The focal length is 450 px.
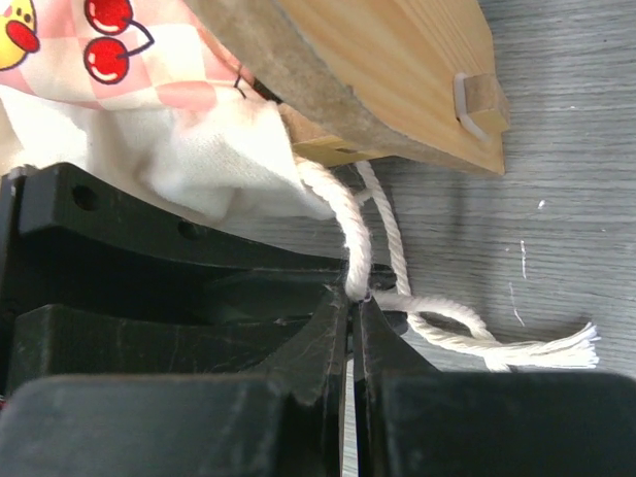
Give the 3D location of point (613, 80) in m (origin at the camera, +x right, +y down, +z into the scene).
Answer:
(0.117, -0.063, 0.166)

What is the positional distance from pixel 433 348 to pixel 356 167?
0.096m

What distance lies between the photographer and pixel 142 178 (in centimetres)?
14.8

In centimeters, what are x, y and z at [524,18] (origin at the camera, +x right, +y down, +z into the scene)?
(8.7, -9.3, 18.1)

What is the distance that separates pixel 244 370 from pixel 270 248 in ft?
0.145

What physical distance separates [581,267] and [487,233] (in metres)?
0.042

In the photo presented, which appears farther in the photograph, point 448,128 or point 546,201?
point 546,201

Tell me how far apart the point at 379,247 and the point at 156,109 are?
124 mm

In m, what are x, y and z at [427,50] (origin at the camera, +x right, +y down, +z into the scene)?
(0.023, -0.039, 0.091)

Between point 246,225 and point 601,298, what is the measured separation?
18.4 cm

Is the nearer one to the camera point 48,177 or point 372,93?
point 372,93

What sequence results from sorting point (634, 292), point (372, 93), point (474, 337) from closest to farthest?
1. point (372, 93)
2. point (634, 292)
3. point (474, 337)

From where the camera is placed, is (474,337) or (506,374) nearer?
(506,374)

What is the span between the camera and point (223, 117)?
129 millimetres

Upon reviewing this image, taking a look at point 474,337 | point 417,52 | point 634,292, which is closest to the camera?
point 417,52

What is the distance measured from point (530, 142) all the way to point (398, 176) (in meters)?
0.062

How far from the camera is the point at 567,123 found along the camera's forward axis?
0.176 metres

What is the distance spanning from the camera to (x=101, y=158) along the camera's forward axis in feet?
0.473

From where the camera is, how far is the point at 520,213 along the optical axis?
0.188m

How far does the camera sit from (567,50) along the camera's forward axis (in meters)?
0.174

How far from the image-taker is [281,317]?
0.170 metres

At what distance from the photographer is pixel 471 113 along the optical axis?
0.355 ft

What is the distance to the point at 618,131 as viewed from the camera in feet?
0.548
